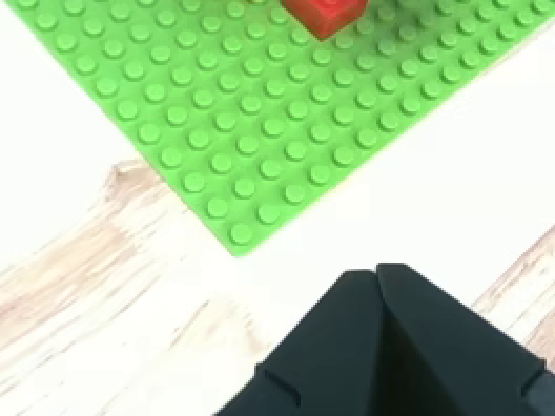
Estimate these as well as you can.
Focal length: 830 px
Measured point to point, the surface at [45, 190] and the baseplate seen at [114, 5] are 0.105 meters apart.
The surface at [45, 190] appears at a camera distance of 0.360 meters.
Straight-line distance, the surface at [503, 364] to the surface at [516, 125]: 0.360 meters.
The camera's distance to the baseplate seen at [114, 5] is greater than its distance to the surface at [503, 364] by 0.331 meters.
